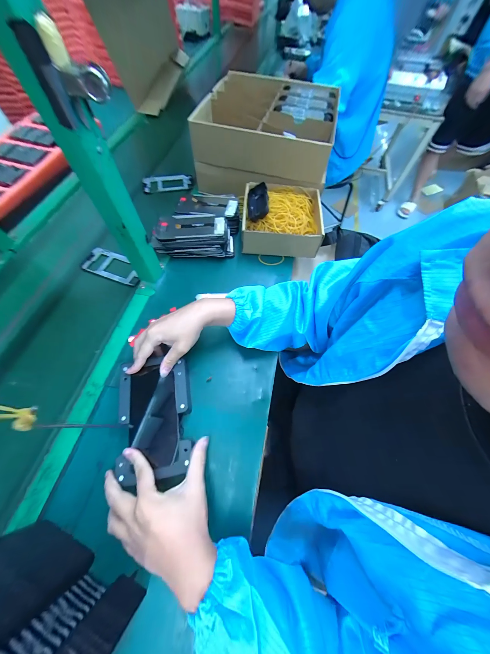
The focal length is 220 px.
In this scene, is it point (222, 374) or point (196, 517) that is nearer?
point (196, 517)

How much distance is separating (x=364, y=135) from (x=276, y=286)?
116.5cm

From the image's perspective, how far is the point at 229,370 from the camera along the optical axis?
435mm

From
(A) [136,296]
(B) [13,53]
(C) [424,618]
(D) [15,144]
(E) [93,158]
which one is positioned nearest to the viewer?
(C) [424,618]

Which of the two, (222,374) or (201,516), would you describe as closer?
(201,516)

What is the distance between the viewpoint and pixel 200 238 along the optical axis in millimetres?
512

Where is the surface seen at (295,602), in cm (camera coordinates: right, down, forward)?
(5.5, 30.1, 24.1)

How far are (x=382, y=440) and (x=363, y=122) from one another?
4.582 feet

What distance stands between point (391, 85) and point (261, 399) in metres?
2.05

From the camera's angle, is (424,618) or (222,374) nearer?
(424,618)

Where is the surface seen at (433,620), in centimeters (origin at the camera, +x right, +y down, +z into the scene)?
(12.8, 19.8, 14.9)

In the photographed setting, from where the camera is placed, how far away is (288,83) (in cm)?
68.7

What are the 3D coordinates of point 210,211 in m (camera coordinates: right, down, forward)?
(-0.088, -0.292, 0.556)

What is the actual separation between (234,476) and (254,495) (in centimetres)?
4.1

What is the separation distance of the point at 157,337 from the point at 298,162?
53.2 cm

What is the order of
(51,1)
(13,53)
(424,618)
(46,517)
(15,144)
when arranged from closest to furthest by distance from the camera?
(424,618), (13,53), (46,517), (15,144), (51,1)

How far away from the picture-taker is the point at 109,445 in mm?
371

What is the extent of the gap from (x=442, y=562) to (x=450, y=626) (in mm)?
58

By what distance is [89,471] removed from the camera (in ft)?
1.17

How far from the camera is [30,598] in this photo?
0.22 meters

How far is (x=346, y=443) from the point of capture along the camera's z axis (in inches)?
10.10

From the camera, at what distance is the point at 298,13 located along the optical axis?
50.34 inches

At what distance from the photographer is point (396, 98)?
1379 mm
